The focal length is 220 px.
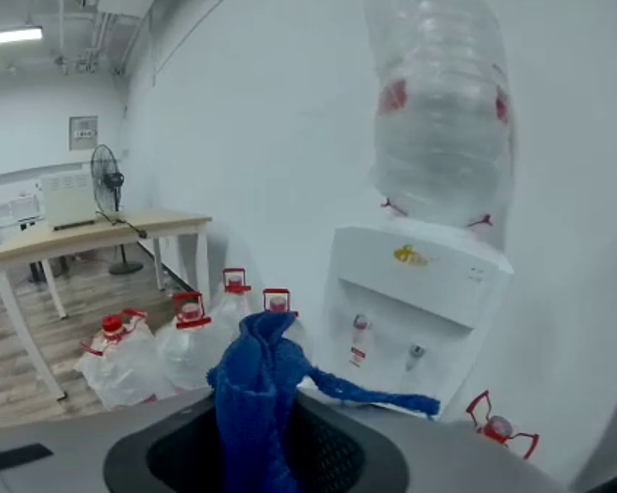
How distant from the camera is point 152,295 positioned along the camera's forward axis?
4.779ft

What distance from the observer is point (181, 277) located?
161.6 centimetres

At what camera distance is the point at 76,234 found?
1.915ft

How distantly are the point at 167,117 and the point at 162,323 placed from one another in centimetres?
162.8

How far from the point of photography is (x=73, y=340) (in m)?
0.81

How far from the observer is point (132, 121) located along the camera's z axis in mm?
2168

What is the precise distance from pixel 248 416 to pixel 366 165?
697mm

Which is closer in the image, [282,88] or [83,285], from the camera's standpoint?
[282,88]

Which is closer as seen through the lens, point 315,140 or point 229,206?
point 315,140

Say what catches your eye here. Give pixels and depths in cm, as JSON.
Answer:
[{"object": "blue cloth", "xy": [253, 403], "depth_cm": 6.7}]

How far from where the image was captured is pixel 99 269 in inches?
69.97

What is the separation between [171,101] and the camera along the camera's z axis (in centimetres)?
141.7

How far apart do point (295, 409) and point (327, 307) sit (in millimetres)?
405

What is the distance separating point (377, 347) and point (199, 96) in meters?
1.58

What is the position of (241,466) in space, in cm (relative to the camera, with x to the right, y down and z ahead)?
(-2.4, 8.9, 6.1)

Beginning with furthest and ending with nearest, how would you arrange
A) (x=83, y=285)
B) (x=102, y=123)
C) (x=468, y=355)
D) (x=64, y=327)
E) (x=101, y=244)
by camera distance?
(x=102, y=123) > (x=83, y=285) > (x=64, y=327) > (x=101, y=244) > (x=468, y=355)

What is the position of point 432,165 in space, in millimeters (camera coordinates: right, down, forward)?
(226, -149, 385)

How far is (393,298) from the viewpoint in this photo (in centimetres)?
38.6
